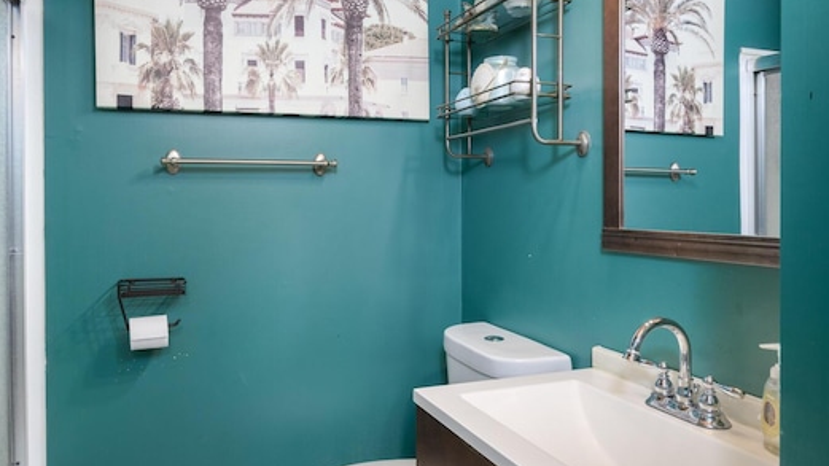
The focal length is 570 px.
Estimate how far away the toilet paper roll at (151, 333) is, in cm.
165.4
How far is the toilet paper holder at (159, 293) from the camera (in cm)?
173.2
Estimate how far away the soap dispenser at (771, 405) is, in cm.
94.5
